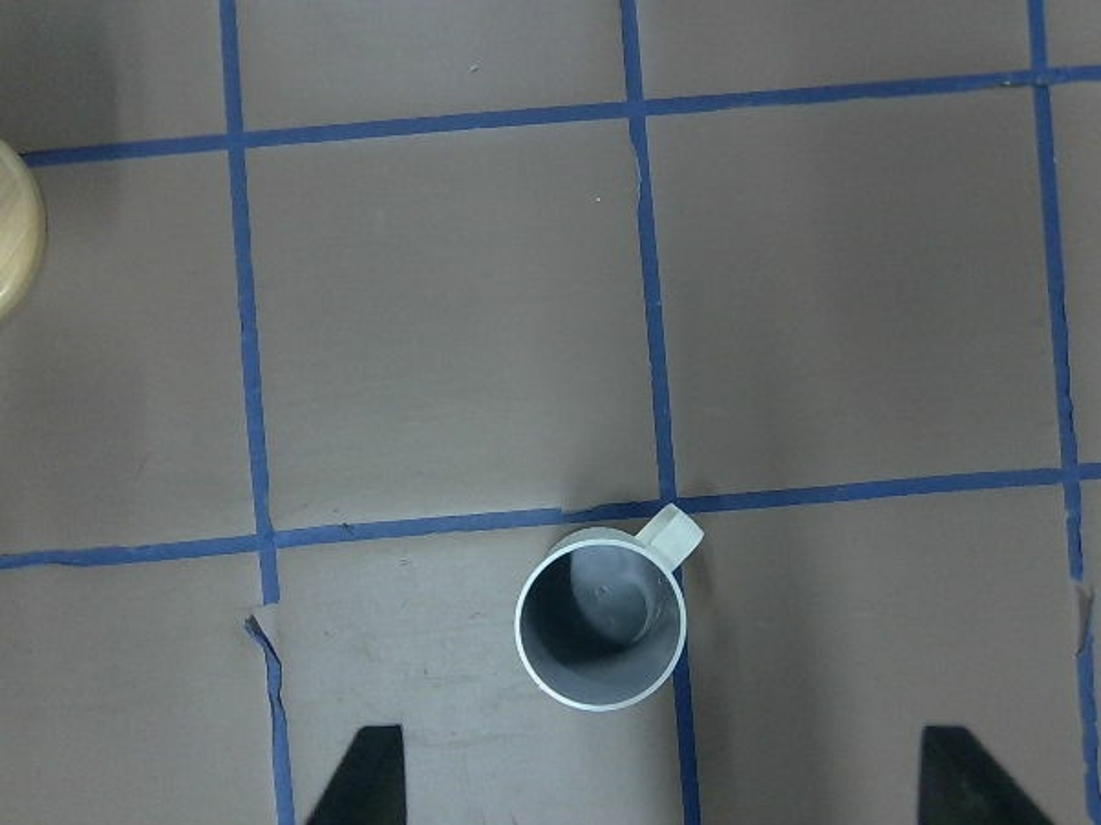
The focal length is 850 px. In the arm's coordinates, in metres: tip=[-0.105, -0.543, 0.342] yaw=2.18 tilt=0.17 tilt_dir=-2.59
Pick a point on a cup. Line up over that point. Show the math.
Cup: at (598, 608)
Where the gripper would land: (611, 571)
Offset right in the picture ~ -0.008 m
Offset up in the picture ~ -0.022 m
Picture right, in the arm's axes = (cos(yaw), sin(yaw)) = (cos(2.18), sin(2.18)) = (-0.572, 0.820)
Picture up, in the arm's axes = (-sin(yaw), cos(yaw)) = (-0.820, -0.572)
Move = offset right * picture right + offset up * picture up = -0.008 * (-0.572, 0.820) + (-0.022) * (-0.820, -0.572) = (0.023, 0.006) m
Target = tip + move = (-0.105, -0.543) + (0.023, 0.006) = (-0.082, -0.537) m
Distance to move = sqrt(0.023**2 + 0.006**2) = 0.024 m
Lined up before moving (within 0.02 m)? 0.024 >= 0.02, so no
